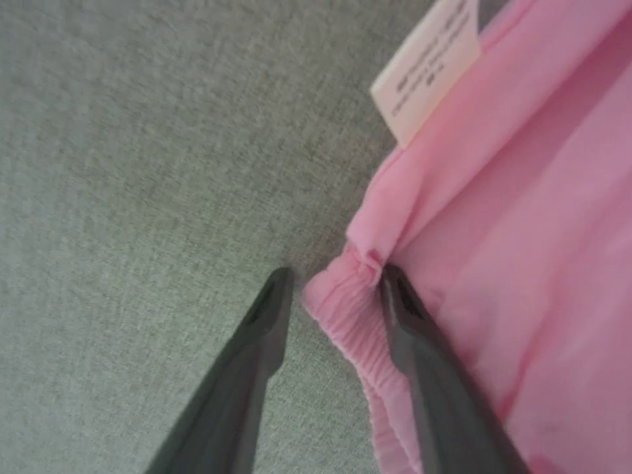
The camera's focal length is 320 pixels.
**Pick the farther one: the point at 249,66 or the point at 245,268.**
point at 245,268

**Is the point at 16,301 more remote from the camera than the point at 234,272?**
Yes

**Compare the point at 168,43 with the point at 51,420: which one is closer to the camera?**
point at 168,43

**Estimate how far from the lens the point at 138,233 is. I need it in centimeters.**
11.6

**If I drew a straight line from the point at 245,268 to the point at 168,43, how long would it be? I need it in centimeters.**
7.0

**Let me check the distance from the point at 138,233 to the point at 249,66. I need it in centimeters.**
6.7

